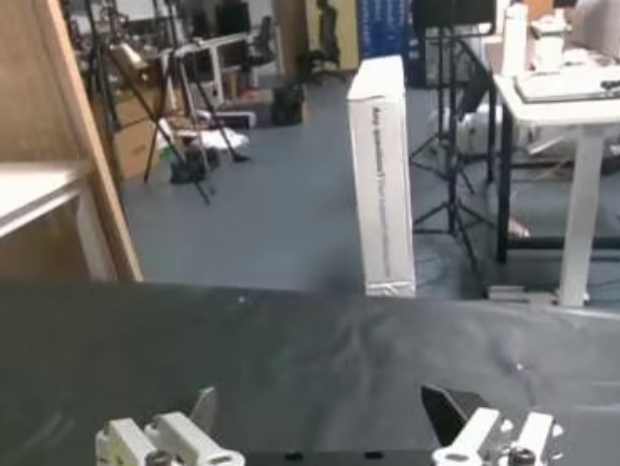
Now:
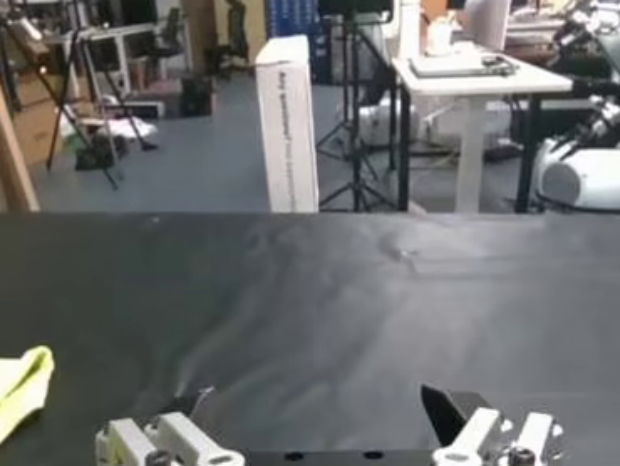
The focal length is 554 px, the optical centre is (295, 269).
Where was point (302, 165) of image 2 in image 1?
[395, 201]
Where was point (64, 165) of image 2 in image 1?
[160, 178]
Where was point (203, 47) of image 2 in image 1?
[294, 53]
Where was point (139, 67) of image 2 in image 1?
[232, 76]
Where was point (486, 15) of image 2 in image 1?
[603, 19]
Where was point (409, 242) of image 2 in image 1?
[527, 349]
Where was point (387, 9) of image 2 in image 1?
[490, 21]
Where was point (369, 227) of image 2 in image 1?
[478, 323]
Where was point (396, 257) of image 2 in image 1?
[511, 371]
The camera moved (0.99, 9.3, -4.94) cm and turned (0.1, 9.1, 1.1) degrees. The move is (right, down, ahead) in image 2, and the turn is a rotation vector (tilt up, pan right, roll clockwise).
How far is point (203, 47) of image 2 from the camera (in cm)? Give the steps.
Same point in image 1: (294, 53)
Lens distortion: small
Corrected for the turn = (294, 53) rotated by (-0.1, -9.1, -1.1) degrees = (201, 52)
Parallax in y = 52 − 47 = 5 px, too small to triangulate
Depth ≈ 572.2 cm
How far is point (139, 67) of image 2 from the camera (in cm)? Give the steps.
Same point in image 1: (232, 76)
Lens distortion: small
Corrected for the turn = (232, 76) rotated by (-0.1, -9.1, -1.1) degrees = (137, 73)
Parallax in y = 73 − 67 = 6 px, too small to triangulate
Depth ≈ 520.6 cm
